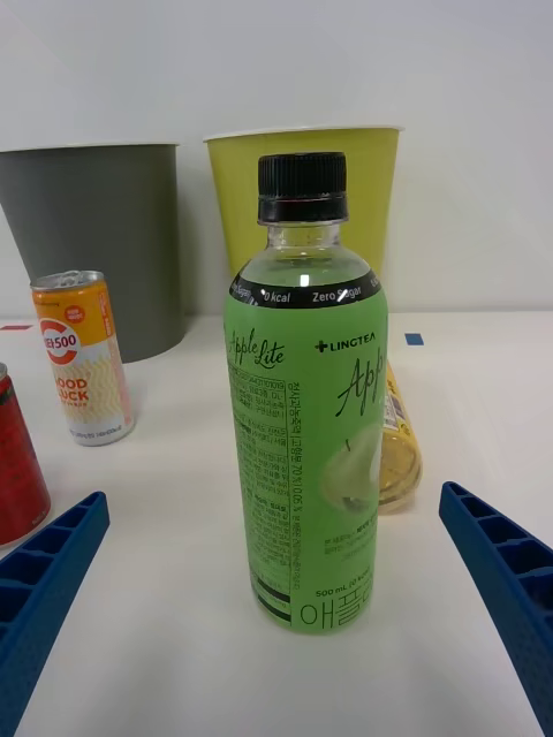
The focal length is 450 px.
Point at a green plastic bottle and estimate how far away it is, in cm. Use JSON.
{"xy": [305, 336], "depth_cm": 14.9}
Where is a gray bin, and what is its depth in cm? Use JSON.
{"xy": [121, 213], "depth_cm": 45.2}
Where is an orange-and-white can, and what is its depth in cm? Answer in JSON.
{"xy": [77, 328], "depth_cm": 32.5}
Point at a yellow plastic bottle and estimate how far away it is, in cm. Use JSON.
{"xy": [402, 464], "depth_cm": 26.9}
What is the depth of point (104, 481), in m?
0.330
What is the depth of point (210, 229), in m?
0.608
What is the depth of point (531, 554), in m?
0.110
